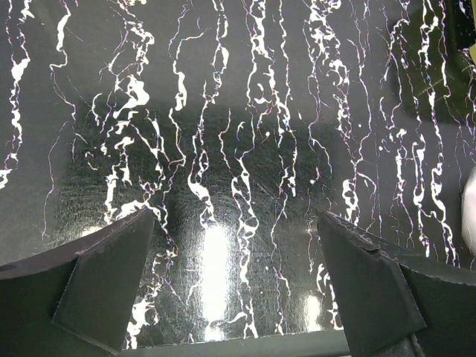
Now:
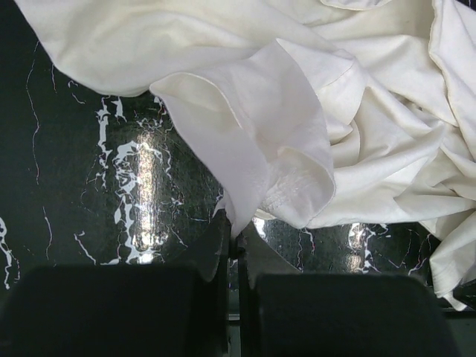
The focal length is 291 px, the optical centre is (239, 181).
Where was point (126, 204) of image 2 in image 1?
hidden
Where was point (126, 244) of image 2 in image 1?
hidden
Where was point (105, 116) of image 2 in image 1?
[114, 180]
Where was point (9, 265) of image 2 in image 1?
out of view
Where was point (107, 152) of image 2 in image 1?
[112, 210]
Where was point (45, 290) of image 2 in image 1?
on the gripper
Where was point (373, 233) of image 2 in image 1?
hidden
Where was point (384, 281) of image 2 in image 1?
on the gripper
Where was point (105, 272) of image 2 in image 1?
on the gripper
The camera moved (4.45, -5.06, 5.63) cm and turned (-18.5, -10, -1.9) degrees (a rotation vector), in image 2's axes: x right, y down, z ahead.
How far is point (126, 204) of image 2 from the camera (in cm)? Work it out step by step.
In image 1: hidden, so can't triangulate
Estimated depth ~ 28.9 cm
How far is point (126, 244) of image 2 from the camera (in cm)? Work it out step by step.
In image 1: hidden, so can't triangulate
Estimated depth ~ 29.5 cm
